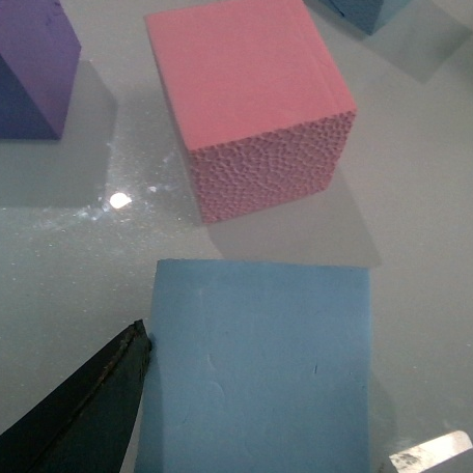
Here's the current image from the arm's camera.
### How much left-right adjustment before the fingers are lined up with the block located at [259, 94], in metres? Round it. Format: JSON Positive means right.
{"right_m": -0.01}

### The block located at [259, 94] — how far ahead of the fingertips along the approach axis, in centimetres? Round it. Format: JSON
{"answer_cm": 7}

